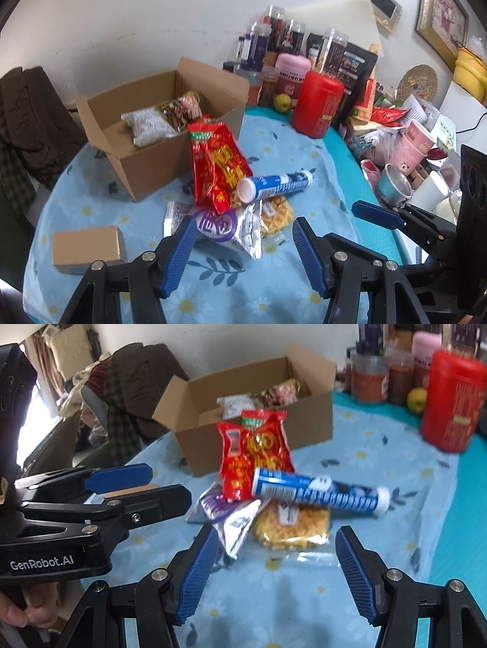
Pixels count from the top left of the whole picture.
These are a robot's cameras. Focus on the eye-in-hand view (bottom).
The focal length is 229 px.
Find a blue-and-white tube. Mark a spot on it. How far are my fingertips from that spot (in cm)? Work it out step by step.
Where the fingertips would meet: at (279, 531), depth ~ 12.9 cm
Blue-and-white tube: at (319, 495), depth ~ 21.4 cm
Ahead = object depth - fingertip depth = 21.4 - 12.9 = 8.5 cm
Right of the fingertips ~ 3.8 cm
Down from the fingertips ~ -1.1 cm
Distance = sqrt(ahead**2 + right**2 + down**2) = sqrt(8.5**2 + 3.8**2 + (-1.1)**2) = 9.4 cm
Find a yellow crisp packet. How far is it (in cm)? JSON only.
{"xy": [293, 523], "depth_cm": 22.0}
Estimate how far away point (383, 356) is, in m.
0.362
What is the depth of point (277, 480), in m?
0.211
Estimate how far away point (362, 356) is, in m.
0.372
